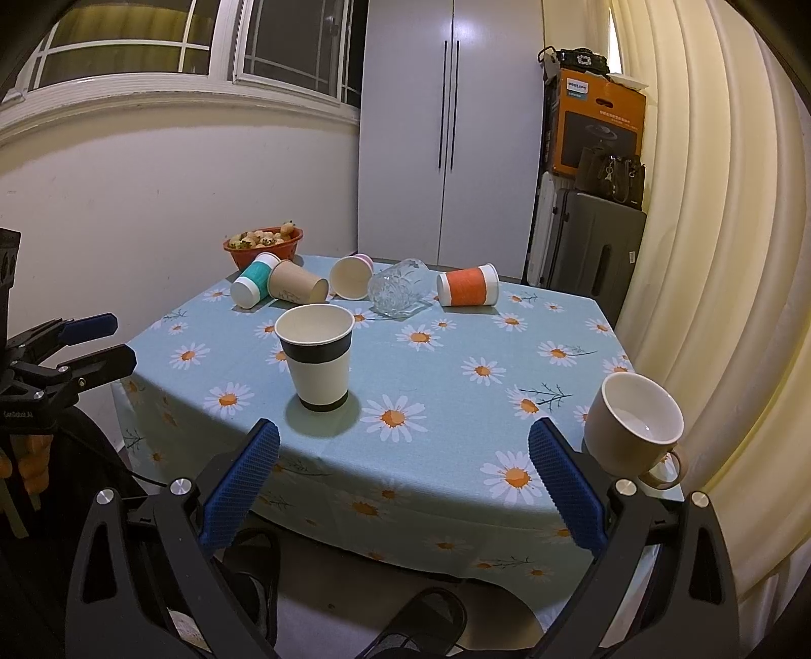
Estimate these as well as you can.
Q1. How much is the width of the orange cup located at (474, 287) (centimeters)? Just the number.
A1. 6.0

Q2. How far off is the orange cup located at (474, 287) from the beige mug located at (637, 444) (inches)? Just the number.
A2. 13.7

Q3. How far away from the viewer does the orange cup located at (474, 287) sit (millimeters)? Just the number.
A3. 484

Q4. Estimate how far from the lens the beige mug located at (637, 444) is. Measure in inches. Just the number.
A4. 7.5

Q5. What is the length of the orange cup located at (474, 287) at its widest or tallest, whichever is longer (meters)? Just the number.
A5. 0.101

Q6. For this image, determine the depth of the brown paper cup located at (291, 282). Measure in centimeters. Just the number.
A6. 47.1

